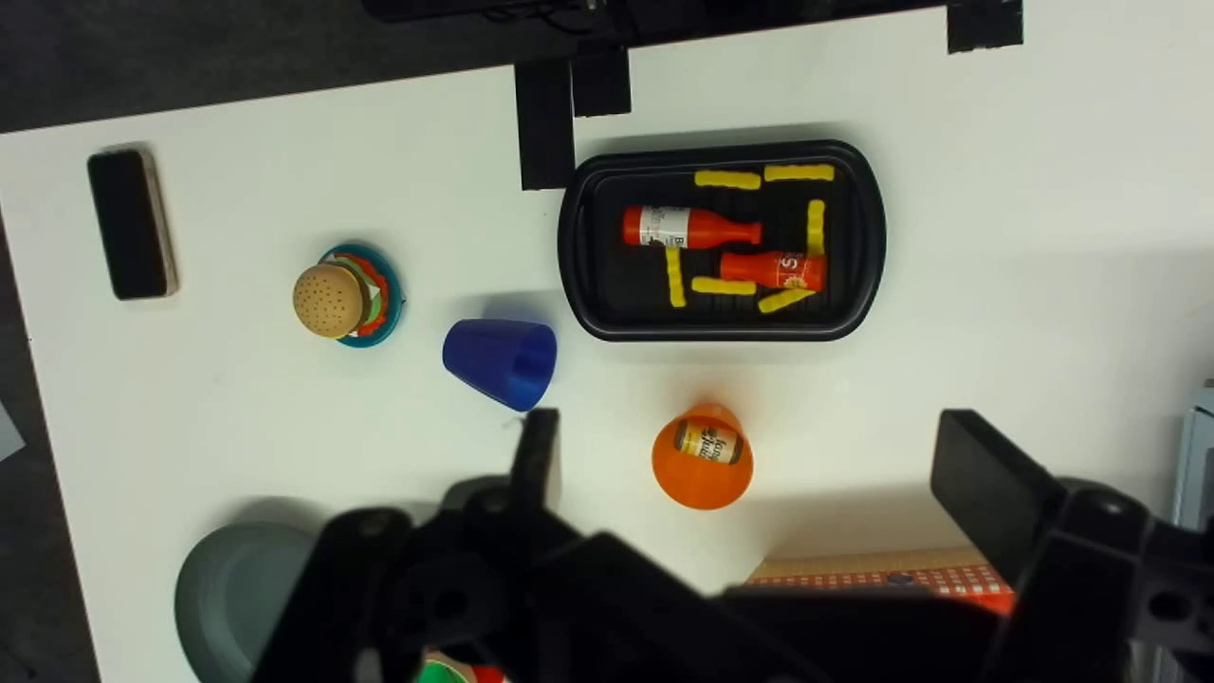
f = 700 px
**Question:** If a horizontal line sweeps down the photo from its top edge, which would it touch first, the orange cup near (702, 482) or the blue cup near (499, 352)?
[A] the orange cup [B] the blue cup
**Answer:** B

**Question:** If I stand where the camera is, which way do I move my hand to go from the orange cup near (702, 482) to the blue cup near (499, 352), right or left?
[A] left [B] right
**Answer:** A

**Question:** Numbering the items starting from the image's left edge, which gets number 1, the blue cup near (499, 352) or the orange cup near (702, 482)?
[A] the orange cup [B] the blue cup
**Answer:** B

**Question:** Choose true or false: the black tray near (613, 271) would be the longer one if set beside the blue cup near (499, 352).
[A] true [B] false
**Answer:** A

